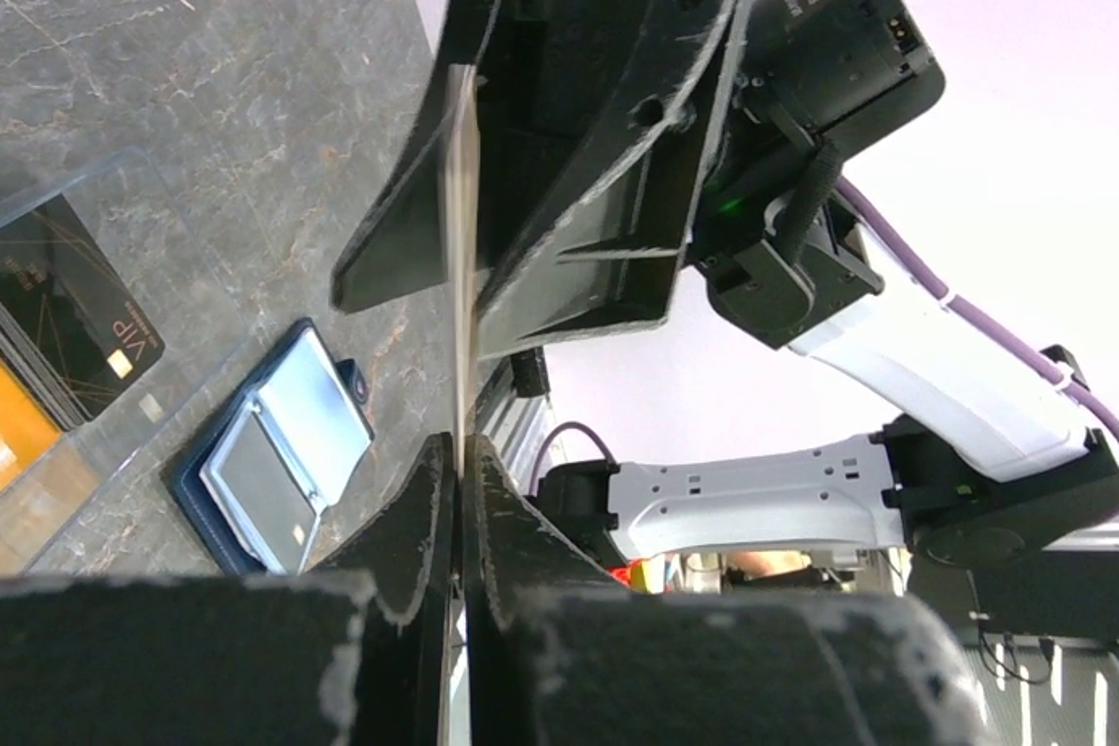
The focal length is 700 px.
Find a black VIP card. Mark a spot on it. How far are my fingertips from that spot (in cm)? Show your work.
Where the fingertips would meet: pixel (459, 447), depth ≈ 14.9 cm
Black VIP card: pixel (41, 267), depth ≈ 28.2 cm
Forward = object depth - fingertip depth = 28.2 - 14.9 = 13.3 cm
Right of the fingertips ≈ -17.2 cm
Down from the fingertips ≈ -5.6 cm
Straight-line distance = sqrt(forward^2 + right^2 + down^2) = sqrt(13.3^2 + (-17.2)^2 + (-5.6)^2) = 22.5 cm
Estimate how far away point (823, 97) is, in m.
0.26
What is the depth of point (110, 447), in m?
0.32
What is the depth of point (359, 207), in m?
0.55
